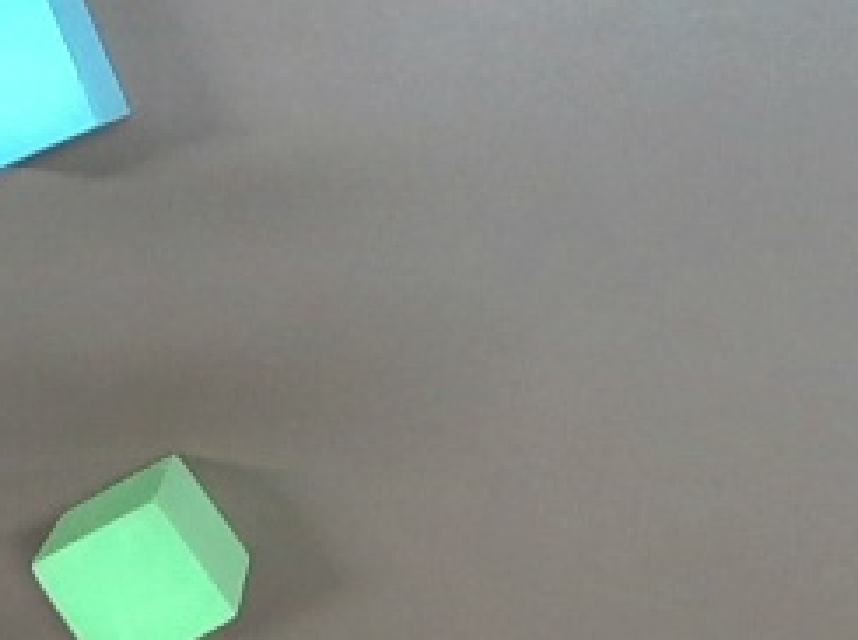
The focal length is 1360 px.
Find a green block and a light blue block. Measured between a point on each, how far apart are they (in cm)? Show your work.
Green block: at (141, 568), depth ≈ 53.2 cm
Light blue block: at (8, 71), depth ≈ 50.2 cm
Offset in the image plane ≈ 19.7 cm
Depth offset = 53.2 - 50.2 = 3.0 cm
Distance = √(offset in the image plane² + depth offset²) = √(19.7² + 3.0²) = 19.9 cm
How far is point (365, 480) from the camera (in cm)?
58.8
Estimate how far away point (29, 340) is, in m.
0.581
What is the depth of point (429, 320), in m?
0.576
